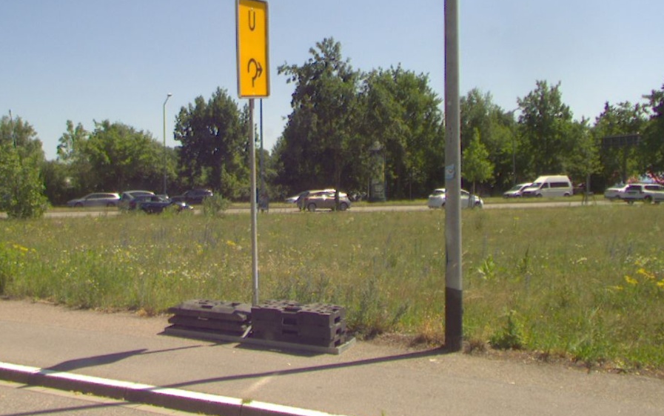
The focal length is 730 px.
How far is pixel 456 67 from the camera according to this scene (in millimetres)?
6624

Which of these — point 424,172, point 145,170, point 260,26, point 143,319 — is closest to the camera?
point 260,26

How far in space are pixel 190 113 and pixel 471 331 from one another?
215ft

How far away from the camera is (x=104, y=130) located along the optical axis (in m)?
69.1

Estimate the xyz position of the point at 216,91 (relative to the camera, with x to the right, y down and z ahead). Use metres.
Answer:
(-11.02, -10.61, 68.24)

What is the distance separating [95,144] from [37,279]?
5998 cm

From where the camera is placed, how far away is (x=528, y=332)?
7158mm

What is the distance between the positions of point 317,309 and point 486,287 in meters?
4.19

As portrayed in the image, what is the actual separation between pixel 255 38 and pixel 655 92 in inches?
2335

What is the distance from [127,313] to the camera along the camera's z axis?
325 inches

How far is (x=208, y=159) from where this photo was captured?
68.3m

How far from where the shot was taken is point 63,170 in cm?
6858

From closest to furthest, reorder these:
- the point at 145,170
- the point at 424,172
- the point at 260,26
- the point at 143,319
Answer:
the point at 260,26
the point at 143,319
the point at 145,170
the point at 424,172

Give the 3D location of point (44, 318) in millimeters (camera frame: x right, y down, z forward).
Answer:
(-3235, 1207, 7832)

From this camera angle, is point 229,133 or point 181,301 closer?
point 181,301

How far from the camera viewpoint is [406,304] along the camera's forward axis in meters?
8.71

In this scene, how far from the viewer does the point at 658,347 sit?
692 centimetres

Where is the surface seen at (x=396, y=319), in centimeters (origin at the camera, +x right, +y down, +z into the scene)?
(61, 107, 747)

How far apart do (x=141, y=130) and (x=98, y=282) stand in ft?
214

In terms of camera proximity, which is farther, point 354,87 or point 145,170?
point 145,170

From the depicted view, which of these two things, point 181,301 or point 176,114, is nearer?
point 181,301

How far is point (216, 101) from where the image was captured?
223 feet

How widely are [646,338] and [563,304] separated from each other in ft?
5.26
